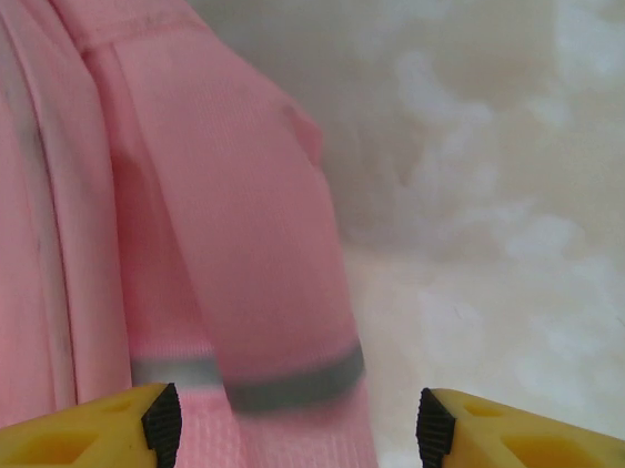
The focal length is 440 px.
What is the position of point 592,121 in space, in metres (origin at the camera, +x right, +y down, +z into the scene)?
(0.088, -0.035, 0.140)

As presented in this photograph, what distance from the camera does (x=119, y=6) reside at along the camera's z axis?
9.5 centimetres

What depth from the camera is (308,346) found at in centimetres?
9.6

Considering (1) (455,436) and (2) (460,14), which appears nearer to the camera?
(1) (455,436)

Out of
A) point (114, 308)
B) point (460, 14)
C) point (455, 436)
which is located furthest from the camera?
point (460, 14)

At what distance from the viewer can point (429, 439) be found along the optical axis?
0.087 m

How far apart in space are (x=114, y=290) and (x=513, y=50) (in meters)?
0.135

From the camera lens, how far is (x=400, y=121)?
0.463 feet

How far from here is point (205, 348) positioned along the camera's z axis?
107mm

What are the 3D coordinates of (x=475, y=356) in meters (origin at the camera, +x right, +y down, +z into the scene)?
(0.054, 0.040, 0.144)

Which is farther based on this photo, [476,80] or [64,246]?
[476,80]

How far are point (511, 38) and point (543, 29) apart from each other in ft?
0.033

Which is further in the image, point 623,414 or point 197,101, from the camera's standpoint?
point 623,414

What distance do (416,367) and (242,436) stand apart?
0.220 feet

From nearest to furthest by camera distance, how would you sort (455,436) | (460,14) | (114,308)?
1. (455,436)
2. (114,308)
3. (460,14)

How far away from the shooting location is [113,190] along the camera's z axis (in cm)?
10.0

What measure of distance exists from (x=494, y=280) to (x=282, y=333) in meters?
0.081

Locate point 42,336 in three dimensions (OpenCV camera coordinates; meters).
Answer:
(-0.057, 0.022, 0.088)

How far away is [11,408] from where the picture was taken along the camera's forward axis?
92 millimetres

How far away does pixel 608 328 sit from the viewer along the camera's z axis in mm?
143

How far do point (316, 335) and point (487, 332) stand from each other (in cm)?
7.4

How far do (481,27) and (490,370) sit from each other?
0.361 feet

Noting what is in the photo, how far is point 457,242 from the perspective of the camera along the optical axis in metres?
0.142
